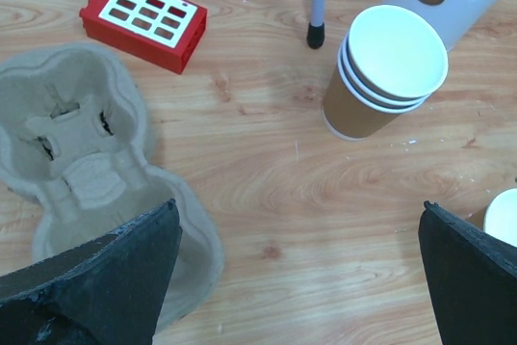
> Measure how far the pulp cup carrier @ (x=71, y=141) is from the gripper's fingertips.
25.4 centimetres
